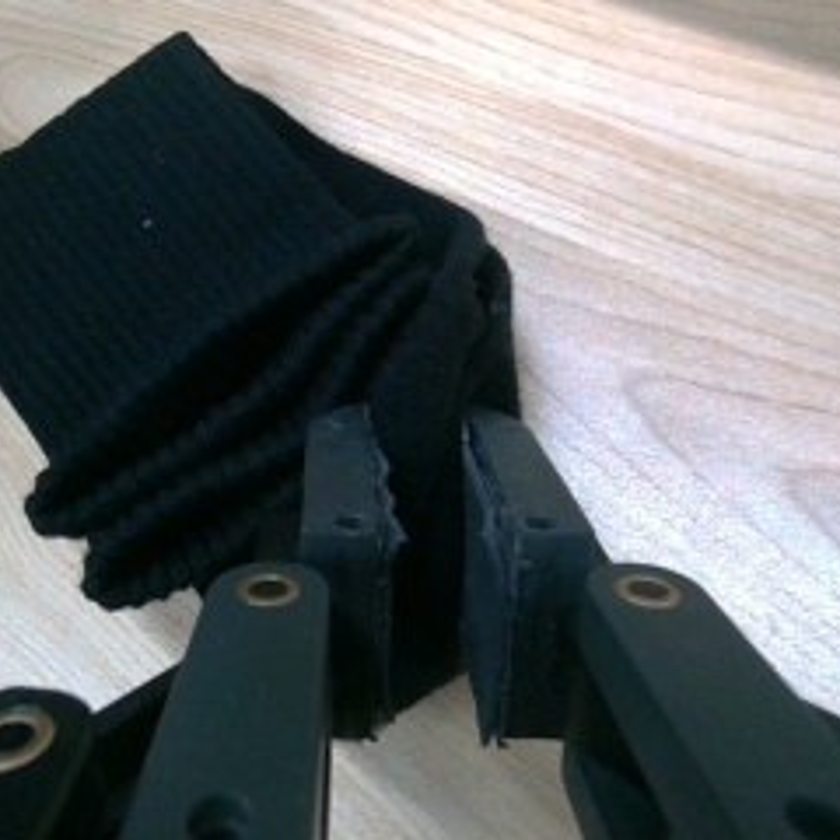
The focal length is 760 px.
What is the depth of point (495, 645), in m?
0.078
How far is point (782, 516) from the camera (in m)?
0.116
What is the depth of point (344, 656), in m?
0.075
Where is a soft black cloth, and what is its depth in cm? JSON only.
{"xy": [201, 285], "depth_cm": 14.4}
